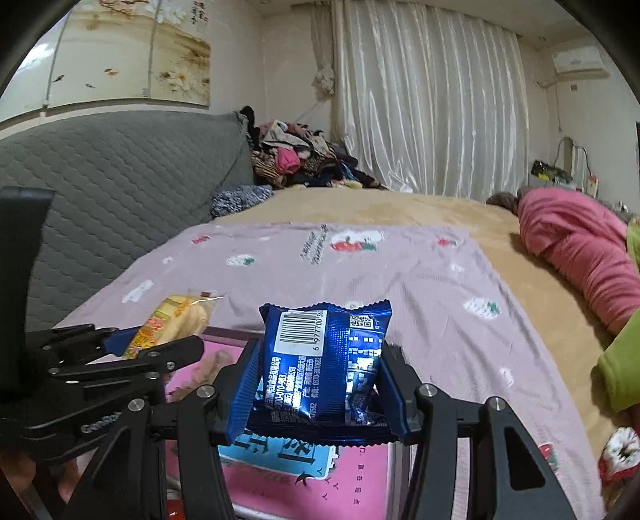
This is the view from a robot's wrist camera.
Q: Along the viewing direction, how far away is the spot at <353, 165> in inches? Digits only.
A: 75.0
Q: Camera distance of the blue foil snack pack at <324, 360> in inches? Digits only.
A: 3.9
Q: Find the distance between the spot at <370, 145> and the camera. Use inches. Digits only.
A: 79.9
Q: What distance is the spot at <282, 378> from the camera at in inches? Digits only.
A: 3.7
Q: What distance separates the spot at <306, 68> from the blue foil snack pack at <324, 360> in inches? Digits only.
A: 112.4
